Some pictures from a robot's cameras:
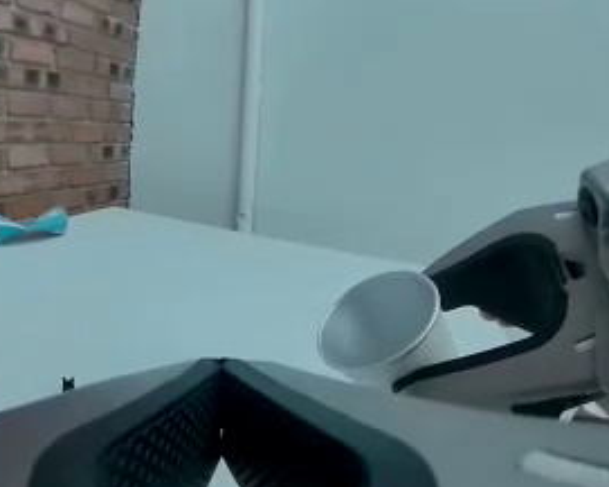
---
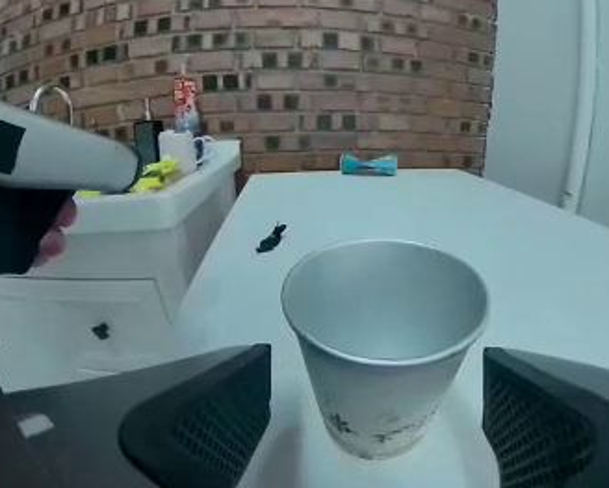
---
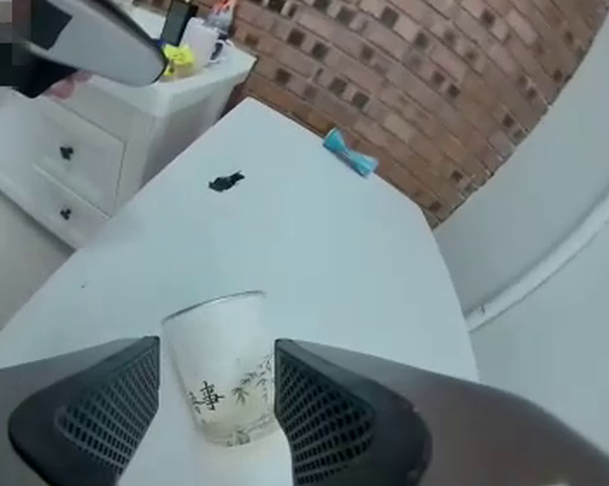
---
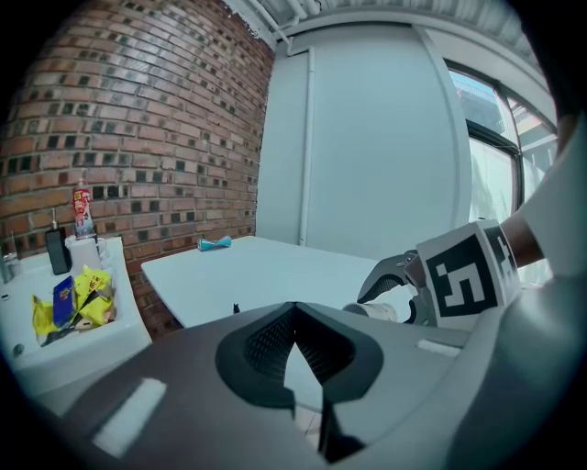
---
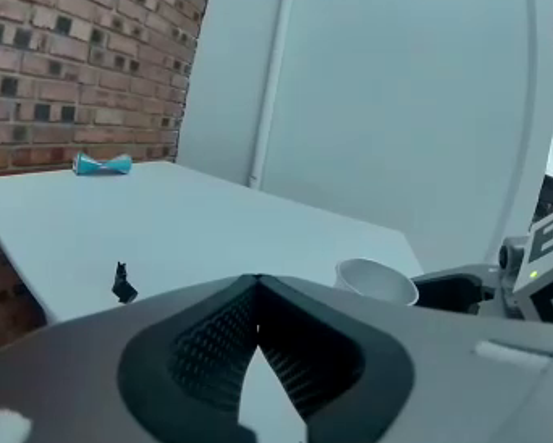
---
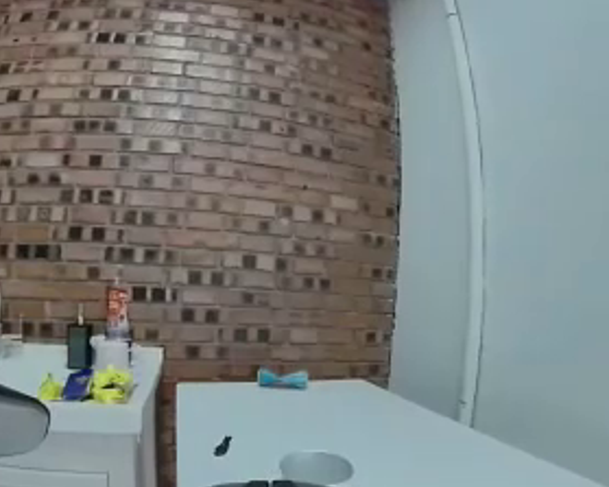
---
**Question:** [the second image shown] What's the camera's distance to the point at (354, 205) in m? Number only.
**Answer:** 0.459

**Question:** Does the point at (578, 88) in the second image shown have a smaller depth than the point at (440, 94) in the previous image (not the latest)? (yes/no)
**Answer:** yes

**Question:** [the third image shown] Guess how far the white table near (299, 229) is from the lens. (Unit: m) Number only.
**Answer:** 0.357

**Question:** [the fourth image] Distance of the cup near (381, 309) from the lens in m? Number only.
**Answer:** 0.177

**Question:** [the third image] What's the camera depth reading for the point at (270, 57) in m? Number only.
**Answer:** 0.664

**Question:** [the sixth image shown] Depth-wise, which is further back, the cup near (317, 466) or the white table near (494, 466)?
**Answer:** white table

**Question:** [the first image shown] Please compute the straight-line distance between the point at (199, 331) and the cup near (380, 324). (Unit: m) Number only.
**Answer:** 0.214

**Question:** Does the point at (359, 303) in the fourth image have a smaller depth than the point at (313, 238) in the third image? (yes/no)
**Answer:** yes

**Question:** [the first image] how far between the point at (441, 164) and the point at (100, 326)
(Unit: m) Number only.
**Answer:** 0.758

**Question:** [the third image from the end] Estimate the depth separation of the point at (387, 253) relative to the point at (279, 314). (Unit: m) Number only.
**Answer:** 0.637

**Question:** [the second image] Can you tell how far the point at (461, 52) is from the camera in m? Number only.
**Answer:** 0.689

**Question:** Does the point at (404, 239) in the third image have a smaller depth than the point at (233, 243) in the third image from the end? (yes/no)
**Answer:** yes

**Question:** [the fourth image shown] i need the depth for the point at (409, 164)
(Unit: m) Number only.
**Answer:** 0.591

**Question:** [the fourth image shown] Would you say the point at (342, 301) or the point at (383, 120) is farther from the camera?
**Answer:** point at (383, 120)

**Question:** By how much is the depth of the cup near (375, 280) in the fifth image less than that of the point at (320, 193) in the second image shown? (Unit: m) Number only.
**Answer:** 0.283

